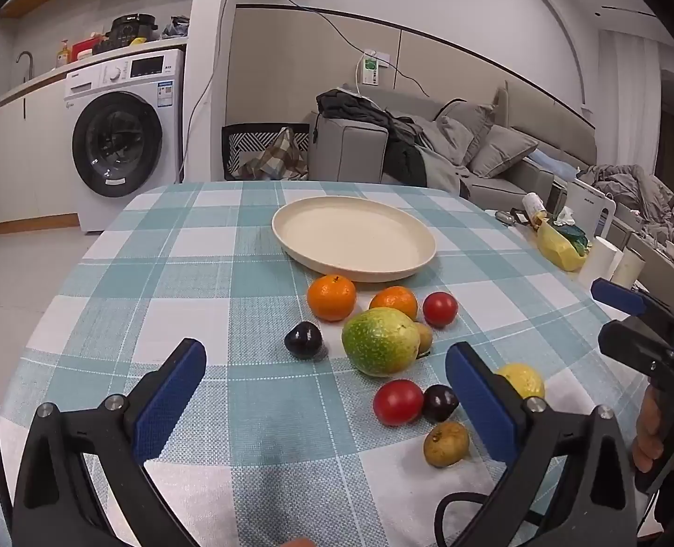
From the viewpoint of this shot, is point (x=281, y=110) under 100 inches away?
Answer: Yes.
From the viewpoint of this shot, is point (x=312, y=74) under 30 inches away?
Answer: No.
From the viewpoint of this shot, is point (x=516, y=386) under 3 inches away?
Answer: No.
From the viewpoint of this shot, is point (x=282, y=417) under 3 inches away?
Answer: No.
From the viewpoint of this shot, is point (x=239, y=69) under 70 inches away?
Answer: Yes.
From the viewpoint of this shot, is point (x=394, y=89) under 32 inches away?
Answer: No.
